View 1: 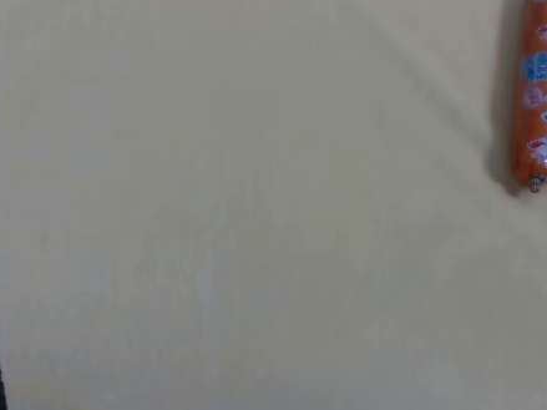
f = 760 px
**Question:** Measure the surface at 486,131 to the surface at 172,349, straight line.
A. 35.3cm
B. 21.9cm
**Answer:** B. 21.9cm

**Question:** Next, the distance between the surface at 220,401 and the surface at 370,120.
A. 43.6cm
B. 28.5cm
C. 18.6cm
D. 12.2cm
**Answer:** C. 18.6cm

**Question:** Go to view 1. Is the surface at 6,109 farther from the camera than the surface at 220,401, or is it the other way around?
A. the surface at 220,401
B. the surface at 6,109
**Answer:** B. the surface at 6,109

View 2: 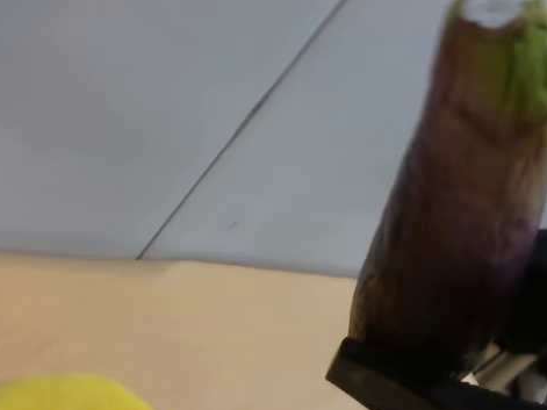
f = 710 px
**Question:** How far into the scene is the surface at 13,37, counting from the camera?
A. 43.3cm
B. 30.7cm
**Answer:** A. 43.3cm

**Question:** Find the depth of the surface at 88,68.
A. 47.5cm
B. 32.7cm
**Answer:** A. 47.5cm

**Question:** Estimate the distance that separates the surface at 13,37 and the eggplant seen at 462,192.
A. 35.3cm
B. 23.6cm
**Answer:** A. 35.3cm

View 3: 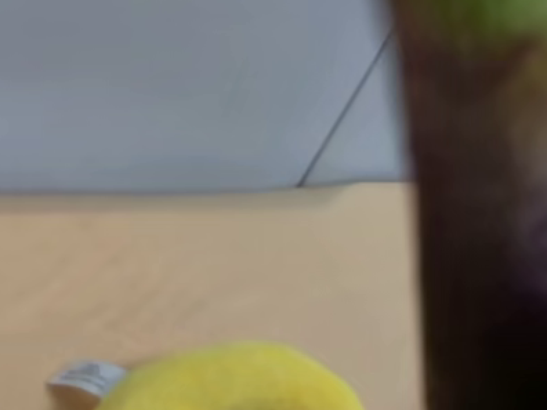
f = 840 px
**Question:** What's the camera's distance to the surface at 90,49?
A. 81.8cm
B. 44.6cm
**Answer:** B. 44.6cm

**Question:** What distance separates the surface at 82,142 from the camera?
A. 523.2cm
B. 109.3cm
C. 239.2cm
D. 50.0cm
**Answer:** D. 50.0cm

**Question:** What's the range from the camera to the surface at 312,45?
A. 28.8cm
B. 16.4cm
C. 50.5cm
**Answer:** C. 50.5cm

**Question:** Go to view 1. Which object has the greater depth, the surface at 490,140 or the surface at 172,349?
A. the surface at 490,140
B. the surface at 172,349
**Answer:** A. the surface at 490,140

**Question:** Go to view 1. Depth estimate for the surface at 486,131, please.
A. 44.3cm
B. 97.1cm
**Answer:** A. 44.3cm

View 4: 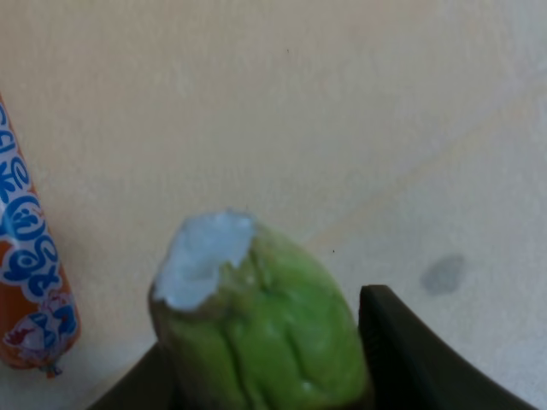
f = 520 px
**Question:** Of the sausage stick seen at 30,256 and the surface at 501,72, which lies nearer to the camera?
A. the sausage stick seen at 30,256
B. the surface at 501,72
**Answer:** A. the sausage stick seen at 30,256

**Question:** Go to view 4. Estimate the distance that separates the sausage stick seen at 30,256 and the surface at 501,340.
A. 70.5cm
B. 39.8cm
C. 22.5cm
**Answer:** C. 22.5cm

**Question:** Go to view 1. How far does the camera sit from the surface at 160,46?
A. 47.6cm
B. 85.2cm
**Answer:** A. 47.6cm

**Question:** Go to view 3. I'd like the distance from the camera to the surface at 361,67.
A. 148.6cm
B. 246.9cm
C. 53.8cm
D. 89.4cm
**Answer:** C. 53.8cm

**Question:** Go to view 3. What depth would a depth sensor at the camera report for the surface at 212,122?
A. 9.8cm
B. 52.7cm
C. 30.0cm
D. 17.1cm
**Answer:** B. 52.7cm

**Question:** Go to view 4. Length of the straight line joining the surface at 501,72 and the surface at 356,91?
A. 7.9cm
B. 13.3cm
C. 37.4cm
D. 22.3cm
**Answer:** A. 7.9cm

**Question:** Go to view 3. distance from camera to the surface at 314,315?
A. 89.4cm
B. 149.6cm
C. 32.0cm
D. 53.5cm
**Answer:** D. 53.5cm

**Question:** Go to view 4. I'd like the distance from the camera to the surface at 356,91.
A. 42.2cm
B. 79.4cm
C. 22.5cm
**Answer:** C. 22.5cm

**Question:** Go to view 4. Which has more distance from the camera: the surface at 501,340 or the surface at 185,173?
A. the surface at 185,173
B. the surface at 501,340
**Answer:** B. the surface at 501,340

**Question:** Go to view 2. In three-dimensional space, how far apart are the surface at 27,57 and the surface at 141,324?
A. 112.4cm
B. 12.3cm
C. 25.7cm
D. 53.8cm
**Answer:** C. 25.7cm

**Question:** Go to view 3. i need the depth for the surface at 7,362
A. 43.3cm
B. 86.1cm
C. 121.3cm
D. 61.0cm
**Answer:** A. 43.3cm

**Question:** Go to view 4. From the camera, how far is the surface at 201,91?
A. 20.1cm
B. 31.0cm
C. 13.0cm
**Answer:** A. 20.1cm

